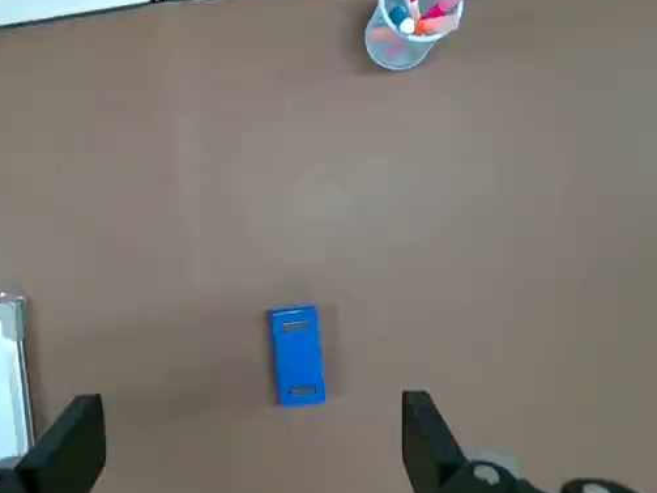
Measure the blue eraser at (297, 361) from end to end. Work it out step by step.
True size ≈ 11.0 cm
Edge pixels: (292, 307), (302, 405)
Size in the image = √((302 − 292)² + (405 − 307)²) = 99 px
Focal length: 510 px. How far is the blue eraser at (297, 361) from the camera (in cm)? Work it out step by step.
Distance from the camera = focal length × true size / size in the image = 510 × 11.0 / 99 = 56.7 cm
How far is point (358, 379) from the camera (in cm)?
59.7
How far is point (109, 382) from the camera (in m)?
0.594
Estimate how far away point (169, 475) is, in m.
0.588
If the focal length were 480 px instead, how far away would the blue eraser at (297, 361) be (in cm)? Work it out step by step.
Distance from the camera = focal length × true size / size in the image = 480 × 11.0 / 99 = 53.3 cm
